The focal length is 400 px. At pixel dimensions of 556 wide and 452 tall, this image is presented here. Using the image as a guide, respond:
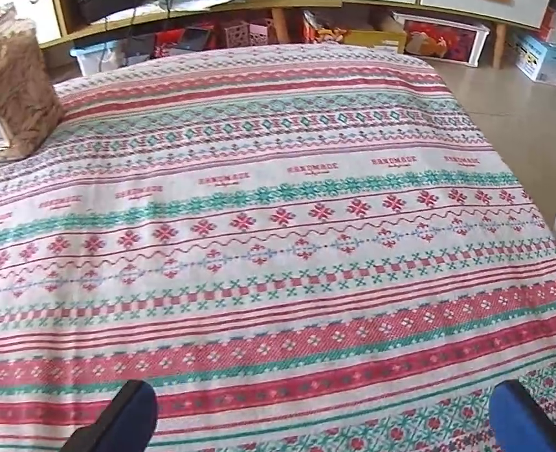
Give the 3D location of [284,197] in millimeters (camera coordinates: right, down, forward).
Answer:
(5, -22, 300)

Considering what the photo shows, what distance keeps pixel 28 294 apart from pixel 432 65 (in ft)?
4.228

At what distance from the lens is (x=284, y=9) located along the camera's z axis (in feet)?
3.434

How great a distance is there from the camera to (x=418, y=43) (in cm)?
115.4

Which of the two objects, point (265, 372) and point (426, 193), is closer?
point (265, 372)

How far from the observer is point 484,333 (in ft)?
0.719

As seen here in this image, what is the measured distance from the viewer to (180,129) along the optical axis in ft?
1.189

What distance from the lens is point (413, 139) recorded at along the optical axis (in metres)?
0.348

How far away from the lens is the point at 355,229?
0.916 ft

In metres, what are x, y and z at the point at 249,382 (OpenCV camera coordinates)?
(-0.017, 0.085, 0.207)

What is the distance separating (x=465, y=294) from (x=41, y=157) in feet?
1.279

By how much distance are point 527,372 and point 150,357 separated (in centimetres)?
23.0

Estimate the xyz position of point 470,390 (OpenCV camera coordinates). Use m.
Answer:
(0.110, 0.093, 0.194)

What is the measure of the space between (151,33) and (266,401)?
1097mm

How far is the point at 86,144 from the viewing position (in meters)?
0.347

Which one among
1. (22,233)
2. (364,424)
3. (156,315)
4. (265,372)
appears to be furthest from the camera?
(22,233)

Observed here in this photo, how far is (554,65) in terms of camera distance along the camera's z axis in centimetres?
113.1

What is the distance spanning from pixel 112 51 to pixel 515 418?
122.9cm

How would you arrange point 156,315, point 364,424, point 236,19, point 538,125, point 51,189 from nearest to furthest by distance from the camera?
point 364,424, point 156,315, point 51,189, point 538,125, point 236,19

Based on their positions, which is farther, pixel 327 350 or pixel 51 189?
pixel 51 189

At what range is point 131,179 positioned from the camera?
0.319 meters

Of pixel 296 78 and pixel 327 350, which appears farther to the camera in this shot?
pixel 296 78

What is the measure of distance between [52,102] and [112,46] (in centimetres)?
79.8
